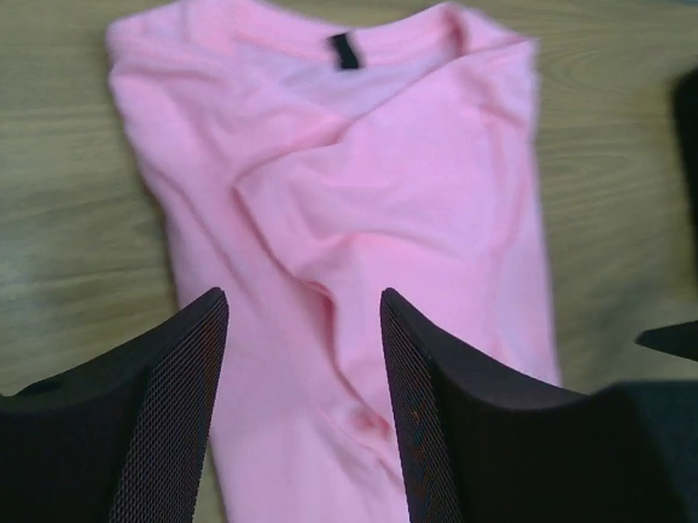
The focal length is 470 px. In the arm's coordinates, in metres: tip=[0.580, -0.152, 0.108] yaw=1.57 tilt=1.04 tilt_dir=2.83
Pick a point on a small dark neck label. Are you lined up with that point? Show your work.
Small dark neck label: at (348, 60)
Where the gripper would land if lowered straight down: (223, 285)
Error right in the picture ≈ 0.069 m
Error up in the picture ≈ 0.124 m
Picture right, in the arm's axes = (cos(yaw), sin(yaw)) = (cos(1.57), sin(1.57)) = (0.001, 1.000)
Picture up, in the arm's axes = (-sin(yaw), cos(yaw)) = (-1.000, 0.001)
Move = error right · picture right + error up · picture up = 0.069 · (0.001, 1.000) + 0.124 · (-1.000, 0.001) = (-0.124, 0.069) m
Target = tip + move = (0.580, -0.152) + (-0.124, 0.069) = (0.456, -0.083) m
Length of the move = √((-0.124)² + 0.069²) = 0.142 m
Lined up (within 0.02 m)? 0.142 ≥ 0.02, so no
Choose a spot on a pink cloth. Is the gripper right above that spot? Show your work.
Pink cloth: at (315, 185)
Where the gripper would land if lowered straight down: (223, 285)
Error right in the picture ≈ 0.050 m
Error up in the picture ≈ 0.052 m
Picture right, in the arm's axes = (cos(yaw), sin(yaw)) = (cos(1.57), sin(1.57)) = (0.001, 1.000)
Picture up, in the arm's axes = (-sin(yaw), cos(yaw)) = (-1.000, 0.001)
Move = error right · picture right + error up · picture up = 0.050 · (0.001, 1.000) + 0.052 · (-1.000, 0.001) = (-0.052, 0.050) m
Target = tip + move = (0.580, -0.152) + (-0.052, 0.050) = (0.528, -0.102) m
Length of the move = √((-0.052)² + 0.050²) = 0.072 m
Lined up (within 0.02 m)? 0.072 ≥ 0.02, so no
